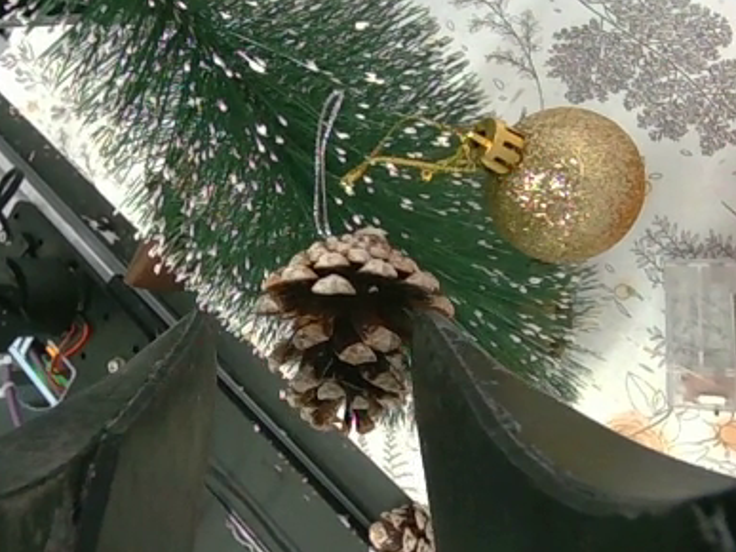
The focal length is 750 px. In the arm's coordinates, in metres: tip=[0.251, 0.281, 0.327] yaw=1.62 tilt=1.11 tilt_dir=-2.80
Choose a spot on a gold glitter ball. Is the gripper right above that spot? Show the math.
Gold glitter ball: at (567, 183)
Spot straight below the gripper: (308, 331)
Gap right in the picture: about 0.044 m
Gap up in the picture: about 0.033 m
Picture right, in the arm's axes = (cos(yaw), sin(yaw)) = (cos(1.62), sin(1.62)) = (-0.049, 0.999)
Picture up, in the arm's axes = (-sin(yaw), cos(yaw)) = (-0.999, -0.049)
Move = gap right * picture right + gap up * picture up = 0.044 * (-0.049, 0.999) + 0.033 * (-0.999, -0.049) = (-0.035, 0.042) m
Goal = tip + move = (0.251, 0.281) + (-0.035, 0.042) = (0.216, 0.323) m
Length of the move = sqrt((-0.035)^2 + 0.042^2) = 0.055 m
Lined up (within 0.02 m)? 0.055 >= 0.02, so no
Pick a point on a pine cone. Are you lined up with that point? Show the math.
Pine cone: at (348, 313)
Spot straight below the gripper: (308, 331)
Gap right in the picture: about 0.011 m
Gap up in the picture: about 0.003 m
Picture right, in the arm's axes = (cos(yaw), sin(yaw)) = (cos(1.62), sin(1.62)) = (-0.049, 0.999)
Picture up, in the arm's axes = (-sin(yaw), cos(yaw)) = (-0.999, -0.049)
Move = gap right * picture right + gap up * picture up = 0.011 * (-0.049, 0.999) + 0.003 * (-0.999, -0.049) = (-0.004, 0.011) m
Goal = tip + move = (0.251, 0.281) + (-0.004, 0.011) = (0.247, 0.292) m
Length of the move = sqrt((-0.004)^2 + 0.011^2) = 0.012 m
Lined up (within 0.02 m)? 0.012 < 0.02, so yes
